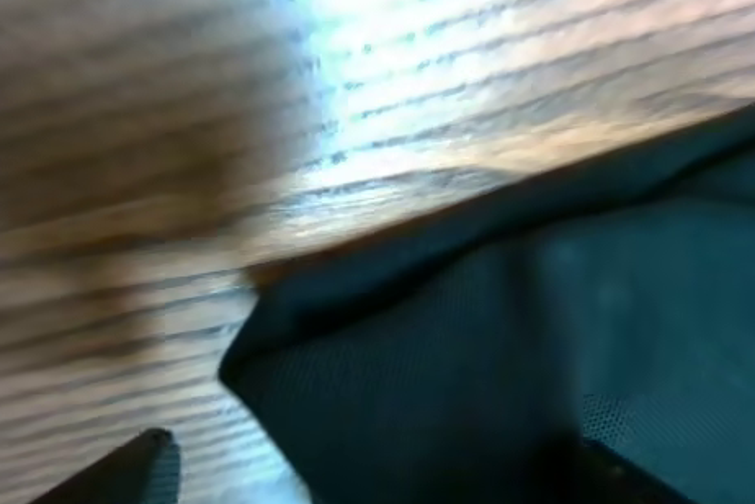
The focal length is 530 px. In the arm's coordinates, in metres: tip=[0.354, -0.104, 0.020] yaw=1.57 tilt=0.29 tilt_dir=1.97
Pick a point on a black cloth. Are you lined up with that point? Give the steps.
Black cloth: pixel (647, 297)
Spot straight below the gripper: (350, 407)
Offset right in the image ≈ 0.070 m
Offset up in the image ≈ 0.018 m
Image right, in the arm's axes = (cos(yaw), sin(yaw)) = (cos(1.57), sin(1.57)) = (0.001, 1.000)
Image up, in the arm's axes = (-sin(yaw), cos(yaw)) = (-1.000, 0.001)
Move = offset right × image right + offset up × image up = 0.070 × (0.001, 1.000) + 0.018 × (-1.000, 0.001) = (-0.018, 0.070) m
Goal = tip + move = (0.354, -0.104) + (-0.018, 0.070) = (0.336, -0.034) m
Distance to move = √((-0.018)² + 0.070²) = 0.072 m
Lined up (within 0.02 m)? 0.072 ≥ 0.02, so no
